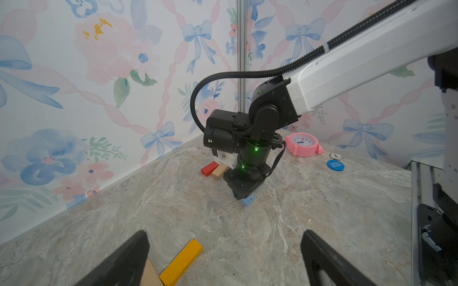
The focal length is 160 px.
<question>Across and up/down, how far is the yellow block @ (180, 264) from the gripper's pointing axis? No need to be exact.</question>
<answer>The in-plane displacement from the gripper axis to the yellow block @ (180, 264) amounts to 4 in left and 10 in down.</answer>
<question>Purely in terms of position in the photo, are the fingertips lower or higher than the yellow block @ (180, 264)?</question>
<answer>The fingertips are higher in the photo.</answer>
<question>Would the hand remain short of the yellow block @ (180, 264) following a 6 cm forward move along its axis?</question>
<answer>yes</answer>
